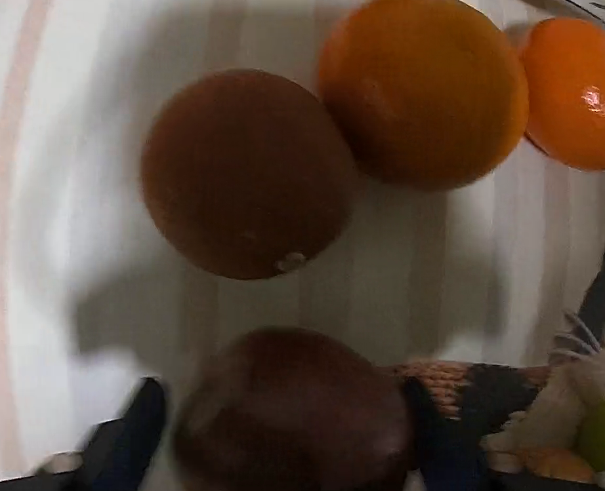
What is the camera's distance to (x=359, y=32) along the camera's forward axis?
93mm

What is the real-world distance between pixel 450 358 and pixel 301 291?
0.063 m

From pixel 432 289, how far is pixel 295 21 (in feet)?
0.359

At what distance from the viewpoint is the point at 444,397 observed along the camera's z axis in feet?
0.456

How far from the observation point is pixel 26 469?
115mm

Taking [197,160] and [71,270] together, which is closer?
[197,160]

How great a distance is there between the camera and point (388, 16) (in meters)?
0.091

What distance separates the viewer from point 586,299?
0.493 ft

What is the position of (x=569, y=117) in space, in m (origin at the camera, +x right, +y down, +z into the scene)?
(0.091, -0.045, 0.110)

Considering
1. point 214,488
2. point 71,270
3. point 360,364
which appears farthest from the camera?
point 71,270

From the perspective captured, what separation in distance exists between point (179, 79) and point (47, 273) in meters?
0.081

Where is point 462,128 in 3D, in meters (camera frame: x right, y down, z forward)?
(0.040, -0.030, 0.092)

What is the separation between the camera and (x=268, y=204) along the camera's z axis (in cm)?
8.2

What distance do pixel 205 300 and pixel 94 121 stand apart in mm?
74

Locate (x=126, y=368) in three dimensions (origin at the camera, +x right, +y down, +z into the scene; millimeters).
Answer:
(-60, 41, 122)

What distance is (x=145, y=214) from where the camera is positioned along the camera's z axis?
0.406ft

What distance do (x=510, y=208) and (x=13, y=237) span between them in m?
0.187

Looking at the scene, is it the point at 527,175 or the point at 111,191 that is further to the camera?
the point at 527,175

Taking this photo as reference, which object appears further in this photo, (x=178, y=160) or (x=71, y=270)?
(x=71, y=270)

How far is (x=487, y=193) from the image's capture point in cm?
14.2

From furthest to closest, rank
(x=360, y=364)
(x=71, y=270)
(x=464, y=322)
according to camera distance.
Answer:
(x=464, y=322)
(x=71, y=270)
(x=360, y=364)

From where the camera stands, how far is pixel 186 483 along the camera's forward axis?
81mm

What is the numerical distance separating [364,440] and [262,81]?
3.32 inches
